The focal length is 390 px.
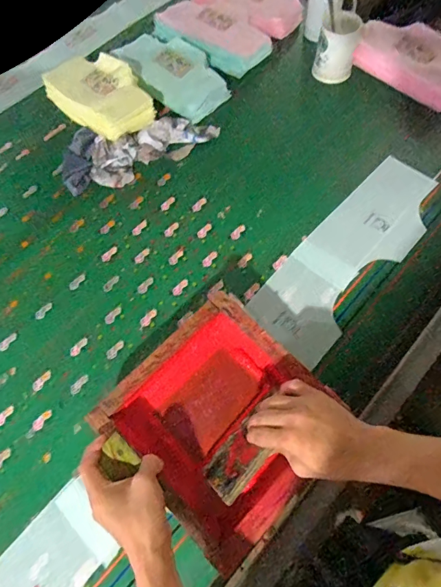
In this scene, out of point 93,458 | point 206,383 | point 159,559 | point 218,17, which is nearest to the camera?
point 159,559

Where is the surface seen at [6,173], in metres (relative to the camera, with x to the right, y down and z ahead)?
(-0.456, -0.257, 0.827)

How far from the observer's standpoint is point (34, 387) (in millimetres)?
621

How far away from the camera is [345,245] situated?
0.70 m

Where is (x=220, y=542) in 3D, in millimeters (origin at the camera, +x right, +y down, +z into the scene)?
(0, 306, 477)

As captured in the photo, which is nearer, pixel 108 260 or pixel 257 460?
pixel 257 460

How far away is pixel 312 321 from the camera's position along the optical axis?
0.65 metres

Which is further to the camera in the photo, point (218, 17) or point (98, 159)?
point (218, 17)

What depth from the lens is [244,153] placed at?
2.687 ft

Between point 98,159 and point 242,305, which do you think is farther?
point 98,159

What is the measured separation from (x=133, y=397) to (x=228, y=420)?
137 mm

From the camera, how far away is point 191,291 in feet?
2.22

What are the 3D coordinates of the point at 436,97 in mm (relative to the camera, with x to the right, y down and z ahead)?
(445, -405, 799)

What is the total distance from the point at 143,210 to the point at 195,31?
0.50 metres

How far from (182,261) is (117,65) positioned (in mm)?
460

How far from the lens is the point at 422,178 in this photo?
74.2cm

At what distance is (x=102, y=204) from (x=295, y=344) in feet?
1.51

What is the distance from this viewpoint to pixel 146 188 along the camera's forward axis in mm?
778

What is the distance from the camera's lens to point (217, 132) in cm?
82.5

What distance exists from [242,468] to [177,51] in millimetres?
879

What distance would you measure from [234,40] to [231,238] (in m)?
0.51

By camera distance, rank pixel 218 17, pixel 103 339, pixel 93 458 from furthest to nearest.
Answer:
pixel 218 17
pixel 103 339
pixel 93 458

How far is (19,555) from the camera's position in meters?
0.53
